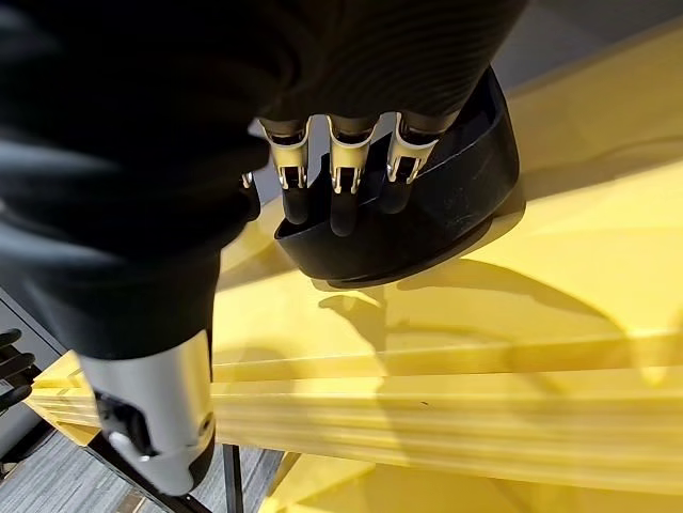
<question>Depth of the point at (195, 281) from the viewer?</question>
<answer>6.1 centimeters</answer>
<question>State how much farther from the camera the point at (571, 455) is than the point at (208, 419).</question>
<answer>2.5 centimeters</answer>
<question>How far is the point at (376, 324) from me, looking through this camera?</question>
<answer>17.8 centimeters</answer>
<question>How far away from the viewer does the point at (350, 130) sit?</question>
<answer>12.7 centimeters</answer>
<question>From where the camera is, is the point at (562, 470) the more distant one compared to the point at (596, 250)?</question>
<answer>no</answer>
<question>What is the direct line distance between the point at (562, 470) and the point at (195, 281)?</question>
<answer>13.3 centimeters</answer>
